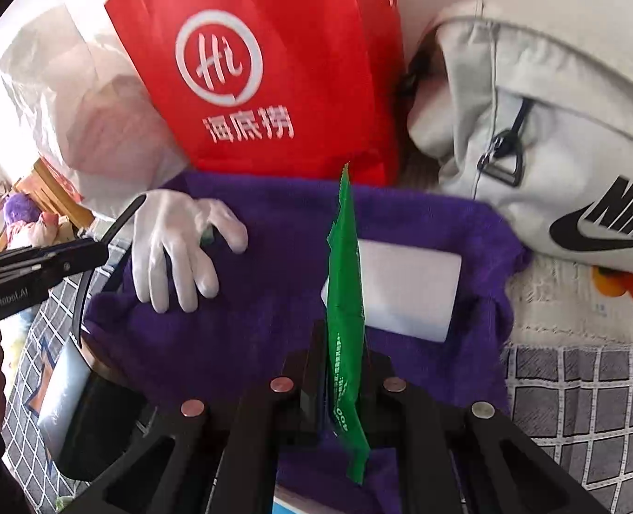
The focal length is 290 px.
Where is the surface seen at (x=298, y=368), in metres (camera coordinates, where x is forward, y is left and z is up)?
(0.084, 0.006, -0.034)

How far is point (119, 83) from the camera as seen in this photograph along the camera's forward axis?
253 mm

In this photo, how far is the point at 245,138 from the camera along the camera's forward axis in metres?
0.23

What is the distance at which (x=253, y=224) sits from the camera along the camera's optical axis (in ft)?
0.88

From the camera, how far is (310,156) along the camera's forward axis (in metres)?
0.23

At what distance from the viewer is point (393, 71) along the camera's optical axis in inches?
7.31

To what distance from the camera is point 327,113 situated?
18.7 centimetres

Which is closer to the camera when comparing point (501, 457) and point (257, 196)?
point (501, 457)

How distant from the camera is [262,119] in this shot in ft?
0.68

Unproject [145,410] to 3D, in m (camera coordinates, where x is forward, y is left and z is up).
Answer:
(0.188, 0.150, -0.130)

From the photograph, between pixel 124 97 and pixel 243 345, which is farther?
pixel 124 97

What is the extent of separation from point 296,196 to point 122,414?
24.5 centimetres

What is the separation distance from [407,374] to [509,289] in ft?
0.33

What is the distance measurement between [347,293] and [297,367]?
28 mm

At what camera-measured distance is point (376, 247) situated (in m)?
0.18

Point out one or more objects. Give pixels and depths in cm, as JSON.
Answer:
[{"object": "green packet", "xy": [342, 293], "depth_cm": 8.7}, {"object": "glove", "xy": [178, 241], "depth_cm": 23.6}, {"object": "white sponge block", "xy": [406, 293], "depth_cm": 15.8}, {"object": "towel", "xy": [262, 312], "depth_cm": 21.4}, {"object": "grey Nike bag", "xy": [565, 149], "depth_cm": 11.7}]

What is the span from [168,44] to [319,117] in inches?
5.89

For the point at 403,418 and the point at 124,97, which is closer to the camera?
the point at 403,418
